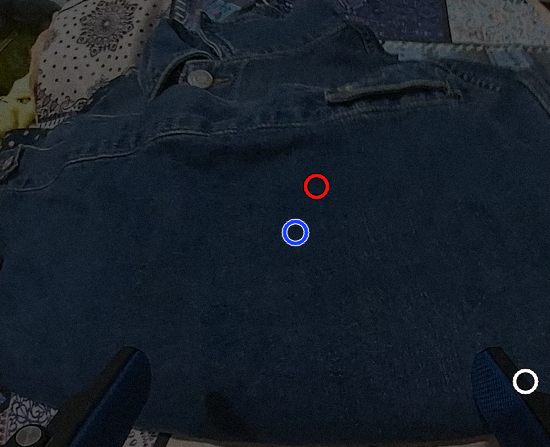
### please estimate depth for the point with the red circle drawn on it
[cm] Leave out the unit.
18.9

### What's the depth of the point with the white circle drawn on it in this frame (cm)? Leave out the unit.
7.7

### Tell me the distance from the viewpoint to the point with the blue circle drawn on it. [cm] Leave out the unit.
17.7

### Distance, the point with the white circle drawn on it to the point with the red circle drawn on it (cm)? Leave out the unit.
13.2

